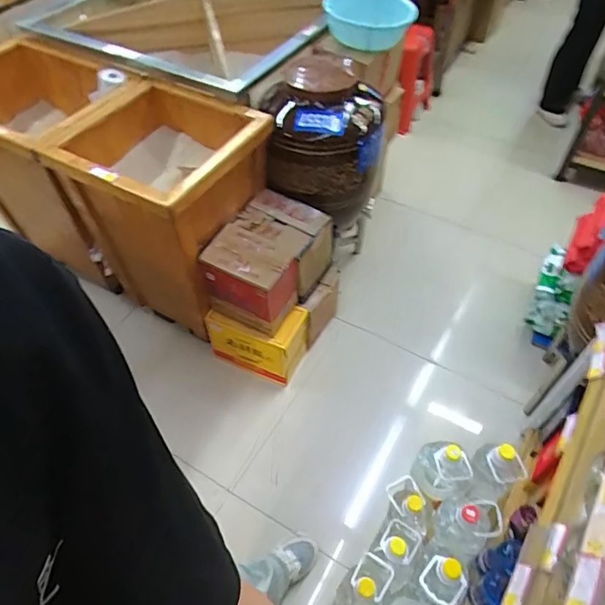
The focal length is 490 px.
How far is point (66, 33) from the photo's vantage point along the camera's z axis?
5.688 feet

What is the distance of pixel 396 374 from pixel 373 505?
51.6cm

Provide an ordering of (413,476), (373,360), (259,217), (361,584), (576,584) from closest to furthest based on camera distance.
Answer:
1. (576,584)
2. (361,584)
3. (413,476)
4. (259,217)
5. (373,360)

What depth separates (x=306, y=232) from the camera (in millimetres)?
1563

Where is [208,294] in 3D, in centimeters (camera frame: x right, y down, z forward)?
(-30.7, -2.7, 159.0)

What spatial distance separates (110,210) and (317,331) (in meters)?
0.87

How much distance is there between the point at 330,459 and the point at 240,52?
1622 mm

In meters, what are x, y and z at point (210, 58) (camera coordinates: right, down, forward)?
(-0.347, -0.916, 1.831)

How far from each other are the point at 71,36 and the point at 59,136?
0.52 meters

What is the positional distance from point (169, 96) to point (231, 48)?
0.58 m

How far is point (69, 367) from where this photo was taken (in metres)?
0.24

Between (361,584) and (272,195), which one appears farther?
(272,195)

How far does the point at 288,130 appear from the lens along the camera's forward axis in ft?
5.16

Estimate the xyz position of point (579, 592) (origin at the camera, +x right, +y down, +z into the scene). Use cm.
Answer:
(33.8, 35.4, 59.4)

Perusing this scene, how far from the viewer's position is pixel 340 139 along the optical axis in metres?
1.53

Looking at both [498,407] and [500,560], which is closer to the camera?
[500,560]

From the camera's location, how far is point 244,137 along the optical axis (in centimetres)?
140.4

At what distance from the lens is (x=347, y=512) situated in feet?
6.13

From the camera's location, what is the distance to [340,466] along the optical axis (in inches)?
73.63

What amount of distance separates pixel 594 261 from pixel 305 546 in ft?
4.04

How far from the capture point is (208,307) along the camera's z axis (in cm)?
164.3

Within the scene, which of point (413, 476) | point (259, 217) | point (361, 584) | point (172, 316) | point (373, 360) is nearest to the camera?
point (361, 584)

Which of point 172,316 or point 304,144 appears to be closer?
point 304,144
